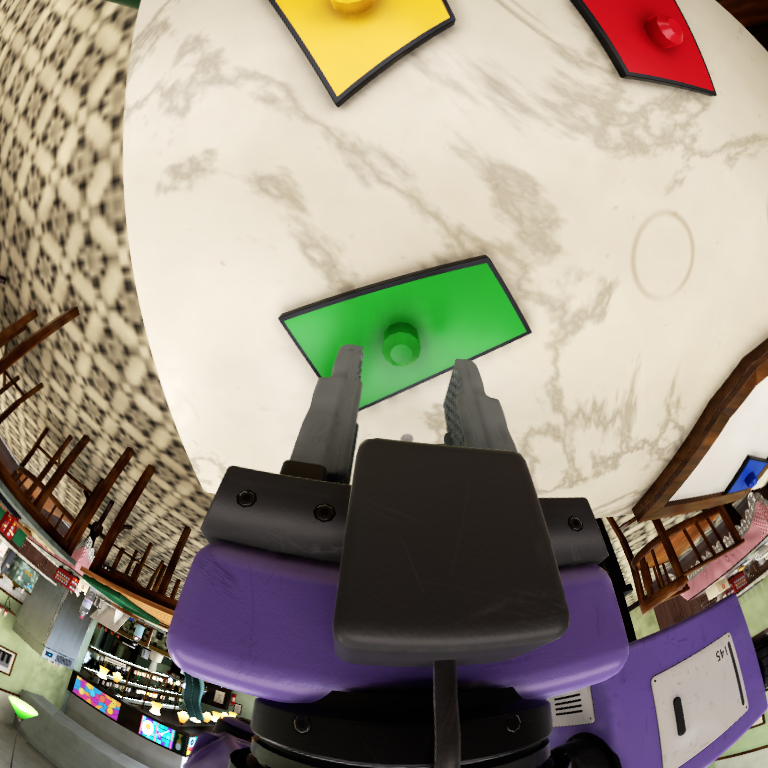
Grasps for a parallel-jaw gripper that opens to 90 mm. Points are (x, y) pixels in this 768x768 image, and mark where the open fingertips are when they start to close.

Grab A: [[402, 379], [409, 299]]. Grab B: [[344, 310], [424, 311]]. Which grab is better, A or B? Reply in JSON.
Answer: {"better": "A", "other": "slips"}

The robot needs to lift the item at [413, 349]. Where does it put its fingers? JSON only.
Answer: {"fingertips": [[363, 340], [438, 342]]}

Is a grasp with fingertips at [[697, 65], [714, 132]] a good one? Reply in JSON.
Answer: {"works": false, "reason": "misses"}

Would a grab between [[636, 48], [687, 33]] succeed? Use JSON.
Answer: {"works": true}

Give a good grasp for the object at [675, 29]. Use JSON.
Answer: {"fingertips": [[630, 29], [687, 41]]}

